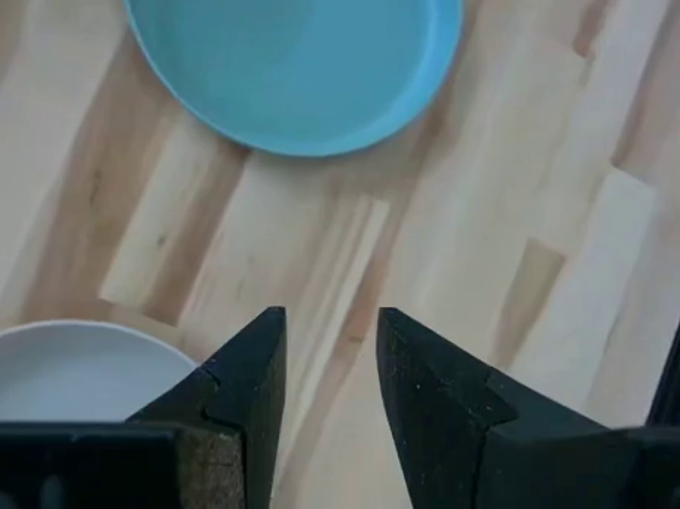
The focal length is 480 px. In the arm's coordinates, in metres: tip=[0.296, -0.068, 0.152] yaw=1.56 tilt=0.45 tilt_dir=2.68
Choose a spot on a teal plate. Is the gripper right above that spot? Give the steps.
Teal plate: at (302, 58)
Spot straight below the gripper: (252, 295)
Error right in the picture ≈ 0.027 m
Error up in the picture ≈ 0.135 m
Picture right, in the arm's axes = (cos(yaw), sin(yaw)) = (cos(1.56), sin(1.56)) = (0.011, 1.000)
Picture up, in the arm's axes = (-sin(yaw), cos(yaw)) = (-1.000, 0.011)
Move = error right × picture right + error up × picture up = 0.027 × (0.011, 1.000) + 0.135 × (-1.000, 0.011) = (-0.135, 0.028) m
Goal = tip + move = (0.296, -0.068) + (-0.135, 0.028) = (0.161, -0.040) m
Distance to move = √((-0.135)² + 0.028²) = 0.138 m
Lined up (within 0.02 m)? 0.138 ≥ 0.02, so no
